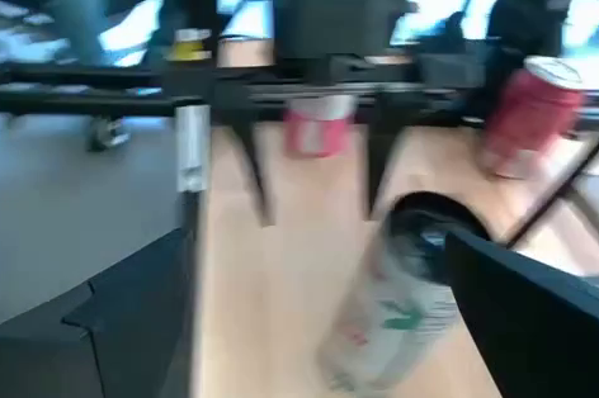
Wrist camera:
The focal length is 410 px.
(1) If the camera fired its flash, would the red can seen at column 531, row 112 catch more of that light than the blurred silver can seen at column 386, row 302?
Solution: no
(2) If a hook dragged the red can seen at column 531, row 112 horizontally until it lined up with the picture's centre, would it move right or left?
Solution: left
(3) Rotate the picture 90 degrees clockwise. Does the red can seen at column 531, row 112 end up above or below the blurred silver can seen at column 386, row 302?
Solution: below
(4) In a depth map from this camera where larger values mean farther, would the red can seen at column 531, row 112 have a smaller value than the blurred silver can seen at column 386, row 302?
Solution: no
